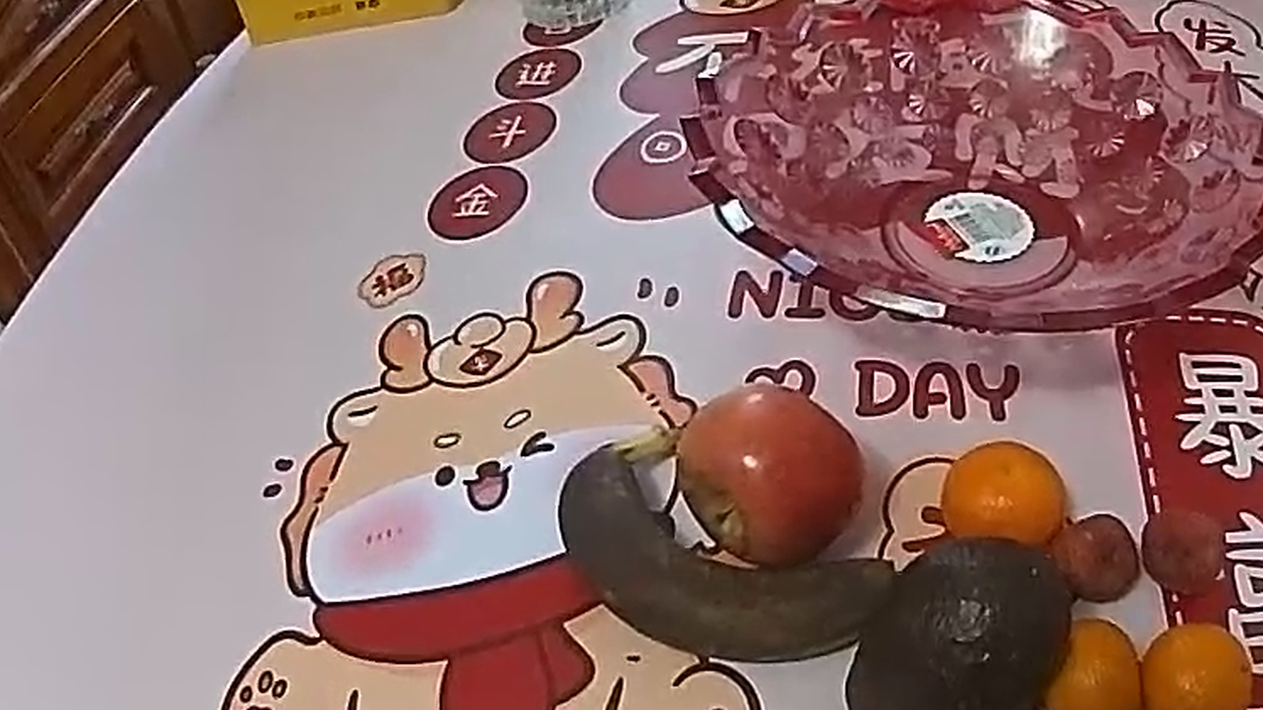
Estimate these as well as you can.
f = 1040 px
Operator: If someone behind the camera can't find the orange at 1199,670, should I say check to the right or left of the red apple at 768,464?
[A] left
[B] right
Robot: B
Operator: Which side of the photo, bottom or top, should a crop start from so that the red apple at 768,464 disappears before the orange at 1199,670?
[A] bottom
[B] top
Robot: B
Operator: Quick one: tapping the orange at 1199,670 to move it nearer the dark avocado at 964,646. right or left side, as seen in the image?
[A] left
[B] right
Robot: B
